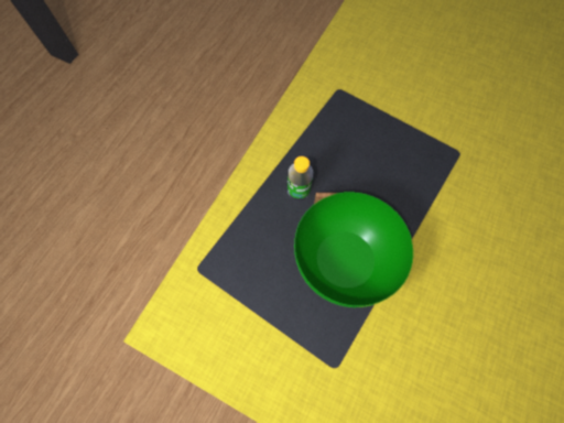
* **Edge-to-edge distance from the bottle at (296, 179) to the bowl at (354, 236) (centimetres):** 5
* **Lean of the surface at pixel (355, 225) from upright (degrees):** 49
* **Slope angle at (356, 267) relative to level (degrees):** 0
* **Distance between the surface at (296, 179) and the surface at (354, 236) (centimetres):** 19
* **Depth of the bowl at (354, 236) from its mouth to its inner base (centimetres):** 10
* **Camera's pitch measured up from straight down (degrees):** 23
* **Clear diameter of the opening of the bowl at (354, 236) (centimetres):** 23
